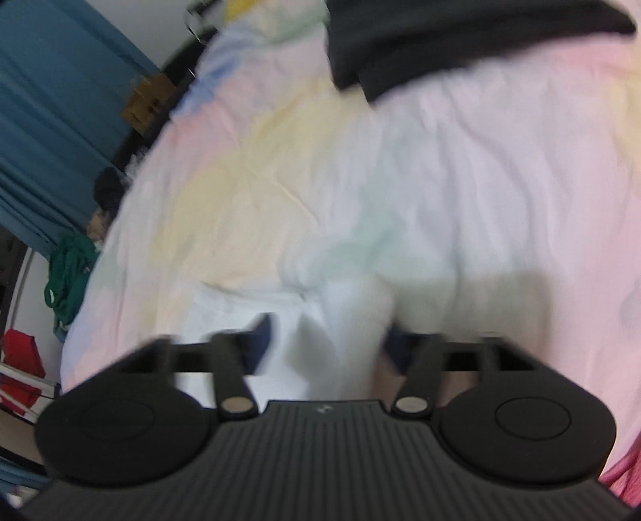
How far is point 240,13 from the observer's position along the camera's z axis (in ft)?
2.34

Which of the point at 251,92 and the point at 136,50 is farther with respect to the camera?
the point at 136,50

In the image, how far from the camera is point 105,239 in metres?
1.03

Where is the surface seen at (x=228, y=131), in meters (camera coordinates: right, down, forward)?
(-0.153, -0.194, 0.425)

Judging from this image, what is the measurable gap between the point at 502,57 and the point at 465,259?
0.23m

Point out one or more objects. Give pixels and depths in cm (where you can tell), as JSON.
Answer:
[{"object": "white trousers", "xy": [344, 320]}, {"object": "black garment", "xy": [460, 36], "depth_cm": 20.8}, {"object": "pastel bedspread", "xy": [460, 180], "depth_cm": 20.4}]

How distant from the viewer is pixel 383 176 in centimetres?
24.6

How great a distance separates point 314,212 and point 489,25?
0.26 meters

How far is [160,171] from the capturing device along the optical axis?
19.26 inches

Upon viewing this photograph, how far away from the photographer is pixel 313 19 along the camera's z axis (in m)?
0.45

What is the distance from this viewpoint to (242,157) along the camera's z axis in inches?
14.53

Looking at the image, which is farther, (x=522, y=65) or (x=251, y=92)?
(x=251, y=92)

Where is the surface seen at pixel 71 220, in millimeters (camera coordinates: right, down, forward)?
(-1327, -173, 1118)

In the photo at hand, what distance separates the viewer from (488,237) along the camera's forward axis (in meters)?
0.18

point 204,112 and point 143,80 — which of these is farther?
point 143,80

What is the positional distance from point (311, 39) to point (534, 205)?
46.2 cm

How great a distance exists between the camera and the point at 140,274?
0.37 meters

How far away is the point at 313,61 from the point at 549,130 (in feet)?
1.16
